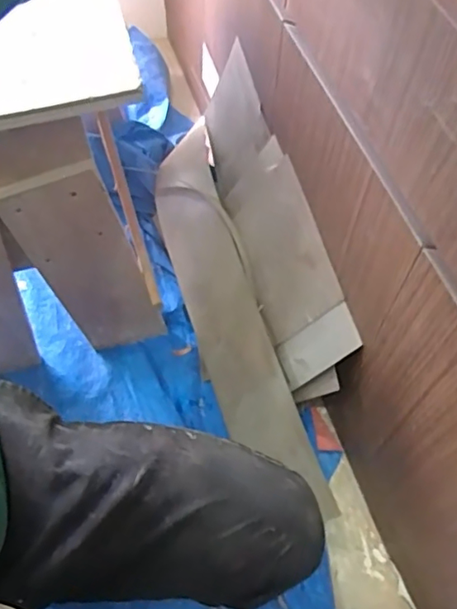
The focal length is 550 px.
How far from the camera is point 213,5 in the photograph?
40.31 inches

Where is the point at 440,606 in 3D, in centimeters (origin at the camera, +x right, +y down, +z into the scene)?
(27.9, 39.8, 71.2)

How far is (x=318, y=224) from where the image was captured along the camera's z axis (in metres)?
0.782

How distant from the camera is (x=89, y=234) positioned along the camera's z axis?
0.768 metres

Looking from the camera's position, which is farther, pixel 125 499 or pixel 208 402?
pixel 208 402

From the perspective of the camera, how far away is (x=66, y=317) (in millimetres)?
1050

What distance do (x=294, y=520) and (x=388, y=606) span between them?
1.082 feet

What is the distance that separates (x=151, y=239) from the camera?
1099 mm

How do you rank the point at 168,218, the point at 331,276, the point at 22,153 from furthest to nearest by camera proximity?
1. the point at 168,218
2. the point at 331,276
3. the point at 22,153

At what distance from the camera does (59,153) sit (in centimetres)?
66.3

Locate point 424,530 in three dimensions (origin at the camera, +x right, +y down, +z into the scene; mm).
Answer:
(252, 293, 704)

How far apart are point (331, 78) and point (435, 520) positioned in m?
0.530

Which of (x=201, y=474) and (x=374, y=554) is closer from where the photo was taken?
(x=201, y=474)

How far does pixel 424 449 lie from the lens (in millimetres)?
635

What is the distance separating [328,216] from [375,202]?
143 mm

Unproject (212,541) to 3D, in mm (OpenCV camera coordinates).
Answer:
(-17, 250, 558)

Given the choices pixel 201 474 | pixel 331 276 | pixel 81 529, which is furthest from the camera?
pixel 331 276

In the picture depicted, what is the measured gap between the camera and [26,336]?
3.044ft

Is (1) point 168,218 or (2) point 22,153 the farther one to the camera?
(1) point 168,218

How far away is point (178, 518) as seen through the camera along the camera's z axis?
0.552 meters

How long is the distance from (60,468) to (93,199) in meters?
0.353

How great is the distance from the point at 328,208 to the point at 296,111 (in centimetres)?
14.9

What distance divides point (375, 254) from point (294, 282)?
0.666 ft
